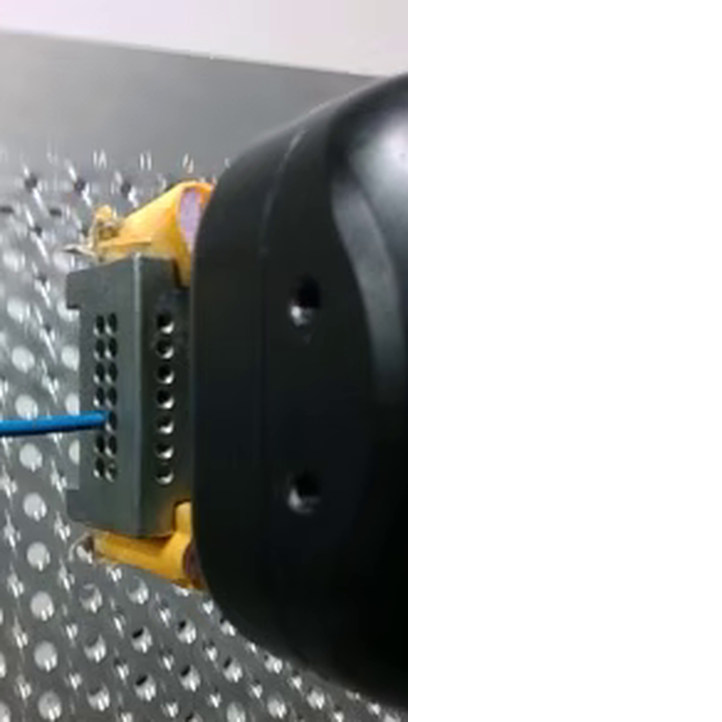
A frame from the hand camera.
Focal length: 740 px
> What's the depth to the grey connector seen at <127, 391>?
The grey connector seen at <127, 391> sits about 12.7 cm away.
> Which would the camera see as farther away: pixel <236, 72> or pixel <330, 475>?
Pixel <236, 72>, it's more distant.
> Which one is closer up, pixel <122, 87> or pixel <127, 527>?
It looks like pixel <127, 527> is nearer.
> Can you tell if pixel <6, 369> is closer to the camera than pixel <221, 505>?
No
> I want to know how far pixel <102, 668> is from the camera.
Around 29.7 cm.
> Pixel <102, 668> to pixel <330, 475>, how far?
roughly 26.0 cm
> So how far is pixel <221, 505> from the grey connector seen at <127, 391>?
Estimated: 4.7 cm.
